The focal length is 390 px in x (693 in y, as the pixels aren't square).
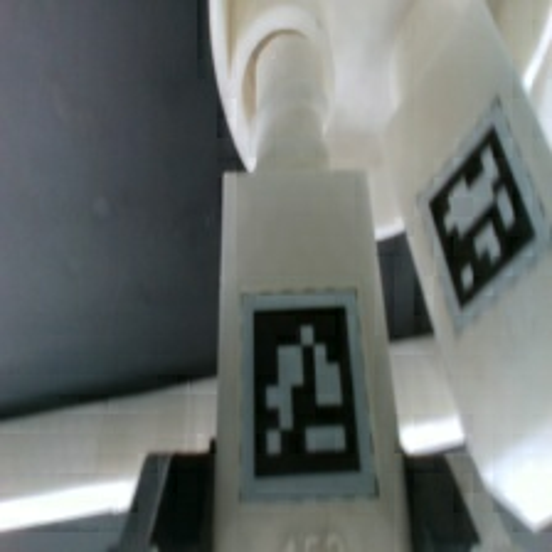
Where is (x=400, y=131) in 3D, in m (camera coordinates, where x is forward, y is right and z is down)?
(0.125, 0.039, -0.025)

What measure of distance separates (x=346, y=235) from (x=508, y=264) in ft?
0.149

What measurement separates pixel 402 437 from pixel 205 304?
11.5 centimetres

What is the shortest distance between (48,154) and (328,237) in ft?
0.436

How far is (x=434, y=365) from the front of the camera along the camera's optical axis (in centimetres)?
22.2

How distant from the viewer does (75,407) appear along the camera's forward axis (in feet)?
0.780

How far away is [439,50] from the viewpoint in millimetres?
119

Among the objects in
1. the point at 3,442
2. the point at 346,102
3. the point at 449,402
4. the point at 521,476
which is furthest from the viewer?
the point at 3,442

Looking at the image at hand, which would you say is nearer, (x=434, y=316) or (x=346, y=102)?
(x=434, y=316)

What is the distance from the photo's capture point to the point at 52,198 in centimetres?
17.0

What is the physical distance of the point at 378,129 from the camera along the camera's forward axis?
0.162m

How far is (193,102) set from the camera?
15.4cm

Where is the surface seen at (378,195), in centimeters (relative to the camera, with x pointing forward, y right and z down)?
(15.9, 4.0, -1.7)

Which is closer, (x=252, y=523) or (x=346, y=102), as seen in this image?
(x=252, y=523)

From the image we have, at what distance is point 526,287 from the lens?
0.310ft

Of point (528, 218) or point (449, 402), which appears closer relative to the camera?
point (528, 218)

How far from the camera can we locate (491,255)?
10.1cm

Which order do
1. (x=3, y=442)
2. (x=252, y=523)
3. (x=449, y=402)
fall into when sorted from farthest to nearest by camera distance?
(x=3, y=442), (x=449, y=402), (x=252, y=523)

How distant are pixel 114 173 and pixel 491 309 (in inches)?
5.68

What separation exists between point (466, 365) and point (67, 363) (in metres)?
0.206

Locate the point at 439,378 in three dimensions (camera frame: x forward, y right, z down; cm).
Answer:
(21.8, 8.9, 3.4)

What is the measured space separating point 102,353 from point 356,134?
0.154 metres

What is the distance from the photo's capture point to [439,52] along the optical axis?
118mm
